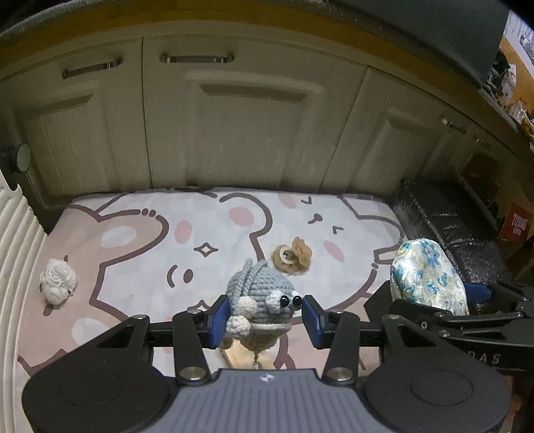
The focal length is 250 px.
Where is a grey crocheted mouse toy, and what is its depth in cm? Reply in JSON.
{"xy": [259, 299], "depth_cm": 14.0}
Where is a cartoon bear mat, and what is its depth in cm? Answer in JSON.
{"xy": [140, 240], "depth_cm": 36.4}
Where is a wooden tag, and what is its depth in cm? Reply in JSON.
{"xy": [249, 358], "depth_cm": 25.9}
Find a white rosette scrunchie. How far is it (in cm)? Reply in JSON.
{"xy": [57, 281], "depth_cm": 25.1}
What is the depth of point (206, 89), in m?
0.317
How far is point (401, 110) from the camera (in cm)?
38.0
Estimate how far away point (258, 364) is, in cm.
26.5
